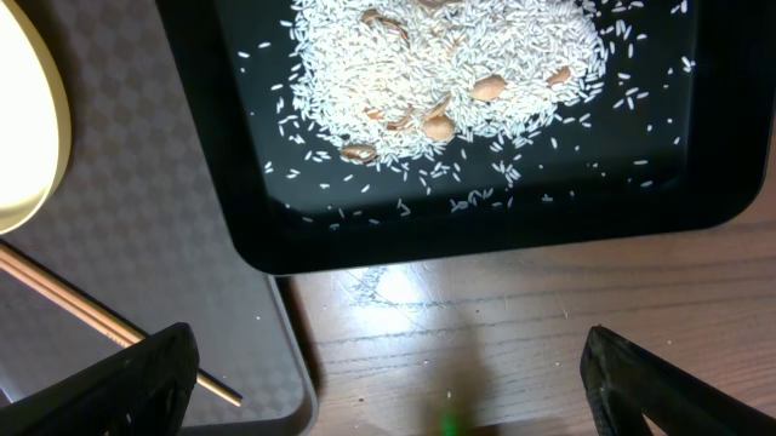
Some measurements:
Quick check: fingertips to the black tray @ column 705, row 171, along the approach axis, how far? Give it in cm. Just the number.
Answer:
13
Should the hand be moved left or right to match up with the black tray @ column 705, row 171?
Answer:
right
